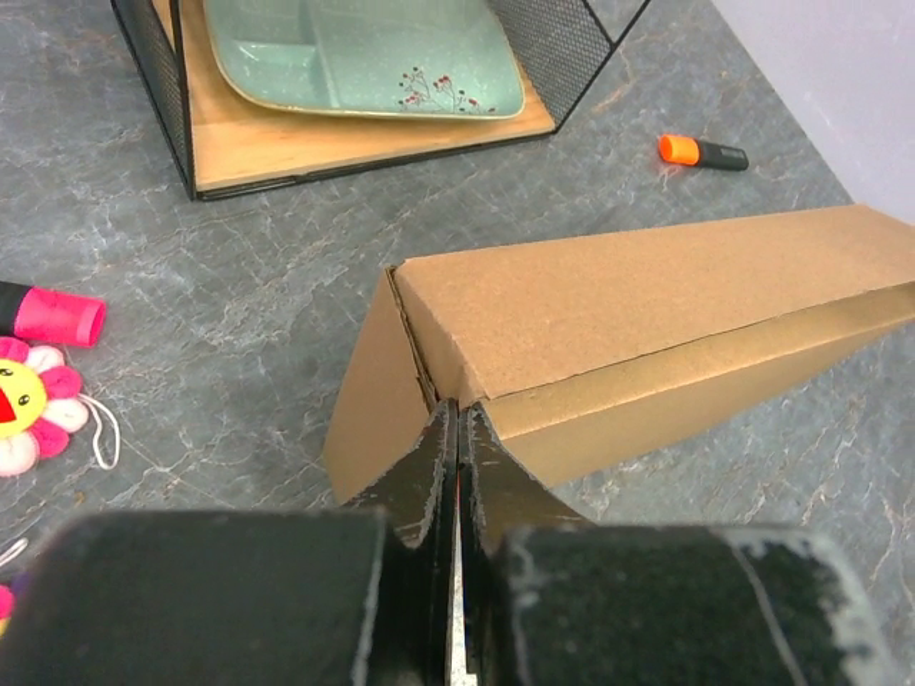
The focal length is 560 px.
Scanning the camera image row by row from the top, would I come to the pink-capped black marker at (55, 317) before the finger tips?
yes
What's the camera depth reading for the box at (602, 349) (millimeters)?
164 millimeters
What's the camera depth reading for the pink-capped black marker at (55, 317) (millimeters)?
276 millimeters
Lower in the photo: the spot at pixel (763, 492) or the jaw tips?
the spot at pixel (763, 492)
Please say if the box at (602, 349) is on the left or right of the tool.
right
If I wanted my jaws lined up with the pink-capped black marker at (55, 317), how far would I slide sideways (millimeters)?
left by 203 millimeters
